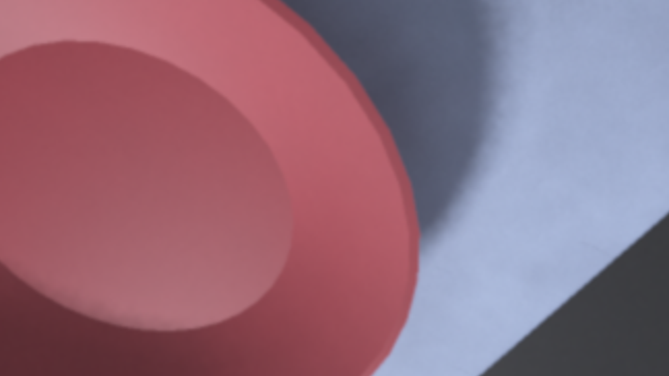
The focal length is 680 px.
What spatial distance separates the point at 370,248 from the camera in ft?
0.656

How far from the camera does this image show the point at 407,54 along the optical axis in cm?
18.6

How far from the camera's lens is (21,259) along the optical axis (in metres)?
0.238

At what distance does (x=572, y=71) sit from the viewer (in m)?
0.181

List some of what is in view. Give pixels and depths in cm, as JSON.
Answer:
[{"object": "plate", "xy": [79, 170], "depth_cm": 21.6}]
